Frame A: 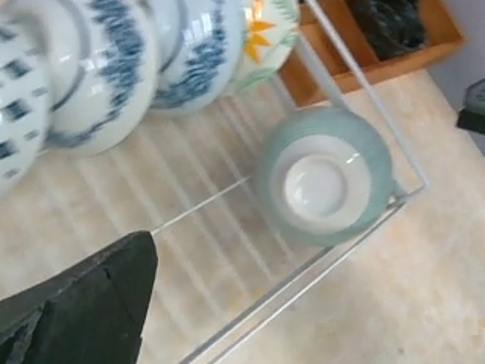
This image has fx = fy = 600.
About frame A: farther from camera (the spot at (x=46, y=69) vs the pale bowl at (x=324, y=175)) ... pale bowl at (x=324, y=175)
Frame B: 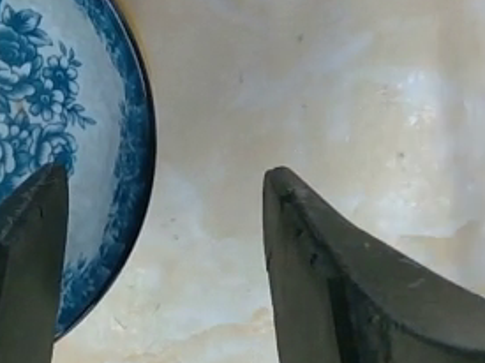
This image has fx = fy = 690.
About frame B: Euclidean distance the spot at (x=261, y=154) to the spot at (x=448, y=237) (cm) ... 7.3
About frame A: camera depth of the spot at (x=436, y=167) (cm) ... 66.2
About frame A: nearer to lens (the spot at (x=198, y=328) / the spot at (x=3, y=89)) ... spot at (x=3, y=89)
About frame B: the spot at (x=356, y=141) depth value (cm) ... 24.2
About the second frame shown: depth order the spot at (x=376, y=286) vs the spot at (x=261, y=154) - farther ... spot at (x=261, y=154)
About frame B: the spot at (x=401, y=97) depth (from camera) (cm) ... 24.0
